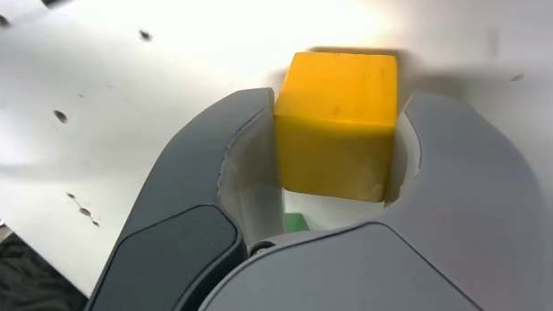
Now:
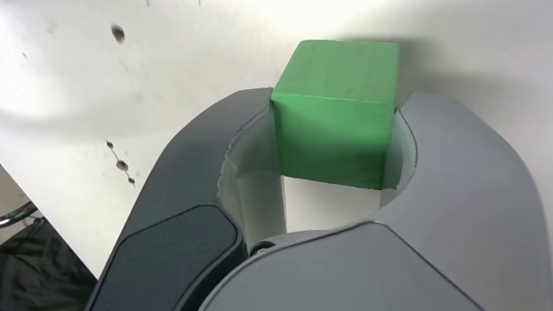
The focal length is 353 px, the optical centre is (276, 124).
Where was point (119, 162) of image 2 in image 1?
[82, 209]
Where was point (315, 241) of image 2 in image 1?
on the gripper
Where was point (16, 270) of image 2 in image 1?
[0, 273]
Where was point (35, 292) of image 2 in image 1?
[22, 289]
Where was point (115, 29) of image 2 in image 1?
[57, 113]
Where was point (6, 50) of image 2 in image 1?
out of view
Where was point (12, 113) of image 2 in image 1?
out of view
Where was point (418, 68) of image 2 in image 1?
hidden
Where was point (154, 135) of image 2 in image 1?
[108, 192]
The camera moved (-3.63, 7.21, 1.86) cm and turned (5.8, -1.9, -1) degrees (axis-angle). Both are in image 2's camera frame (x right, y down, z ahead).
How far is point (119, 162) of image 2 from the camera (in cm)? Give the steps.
Same point in image 1: (82, 209)
Lens distortion: small
Without the rotation = (82, 209) rotated by (-5.8, 1.9, 1) degrees = (90, 243)
Shift in y = 243 - 162 = 81 px
Pixels from centre = 243 - 124 = 119 px
Depth = (focal length * move down - pixels from centre * move ahead) / shift = (353 * 7.21 - 119 * 1.86) / 81 = (2545.13 - 221.34) / 81 = 2323.79 / 81 = 28.7 cm
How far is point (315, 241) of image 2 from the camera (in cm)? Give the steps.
Same point in image 1: it moves with the camera, so can't triangulate
Estimated depth ≈ 6.2 cm
